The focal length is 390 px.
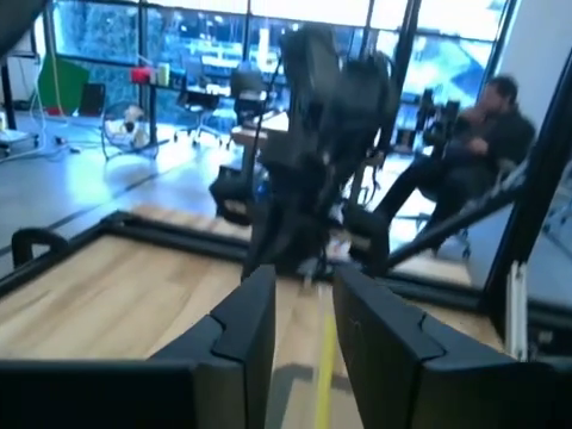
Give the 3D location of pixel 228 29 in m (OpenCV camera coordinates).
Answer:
(-0.665, -2.118, 4.399)

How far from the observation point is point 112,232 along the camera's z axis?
778mm

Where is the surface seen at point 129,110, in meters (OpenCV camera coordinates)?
(-1.867, -1.239, 4.524)

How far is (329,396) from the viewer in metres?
0.464

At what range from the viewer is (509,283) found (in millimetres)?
622

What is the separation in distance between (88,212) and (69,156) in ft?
5.465

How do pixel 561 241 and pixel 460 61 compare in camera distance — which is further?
pixel 460 61

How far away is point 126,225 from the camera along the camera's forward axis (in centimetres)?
80.6

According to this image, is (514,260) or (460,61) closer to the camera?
(514,260)

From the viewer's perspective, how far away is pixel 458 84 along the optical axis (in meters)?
4.276

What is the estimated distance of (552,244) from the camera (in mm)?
3433

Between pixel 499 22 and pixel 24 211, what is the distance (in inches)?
188.64

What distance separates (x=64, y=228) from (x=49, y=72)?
290.1cm

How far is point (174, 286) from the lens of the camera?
2.099 feet

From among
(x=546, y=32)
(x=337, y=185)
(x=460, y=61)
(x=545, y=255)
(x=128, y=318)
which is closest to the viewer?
(x=337, y=185)

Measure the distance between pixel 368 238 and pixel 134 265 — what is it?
487 millimetres

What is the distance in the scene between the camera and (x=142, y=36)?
4.559 meters
